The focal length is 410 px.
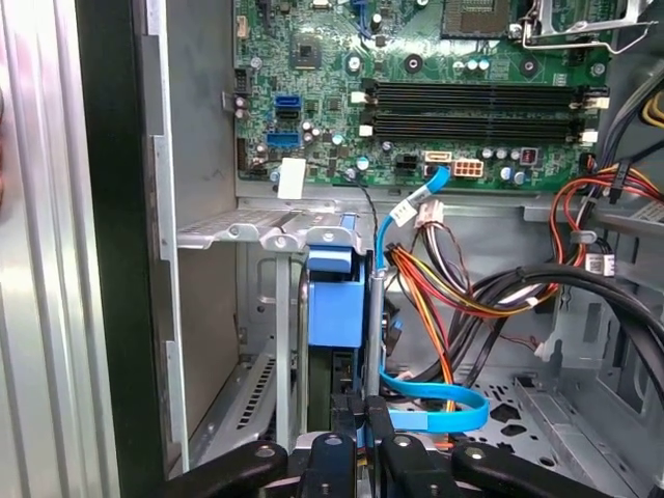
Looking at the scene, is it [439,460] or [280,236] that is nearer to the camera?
[439,460]

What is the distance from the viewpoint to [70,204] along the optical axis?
323 mm

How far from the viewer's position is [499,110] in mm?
270

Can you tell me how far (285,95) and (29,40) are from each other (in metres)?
0.20

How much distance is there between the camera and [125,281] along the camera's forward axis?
14.7 centimetres

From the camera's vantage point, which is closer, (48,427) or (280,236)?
(280,236)

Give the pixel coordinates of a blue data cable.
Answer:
(457, 421)

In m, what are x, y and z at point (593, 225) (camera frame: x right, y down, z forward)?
(0.170, -0.019, 0.264)

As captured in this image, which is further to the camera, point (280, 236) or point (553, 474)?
point (280, 236)

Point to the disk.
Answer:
(337,301)

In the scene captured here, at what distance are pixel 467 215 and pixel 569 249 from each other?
7.0 centimetres

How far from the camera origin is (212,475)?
0.313 ft

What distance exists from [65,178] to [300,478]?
321 millimetres

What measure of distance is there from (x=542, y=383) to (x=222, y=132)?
0.30 m

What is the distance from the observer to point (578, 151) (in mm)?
274

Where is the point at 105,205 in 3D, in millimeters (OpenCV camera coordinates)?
(-79, -17, 142)

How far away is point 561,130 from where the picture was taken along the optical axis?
26.6 centimetres

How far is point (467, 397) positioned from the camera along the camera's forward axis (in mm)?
198

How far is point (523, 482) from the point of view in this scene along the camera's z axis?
0.09m
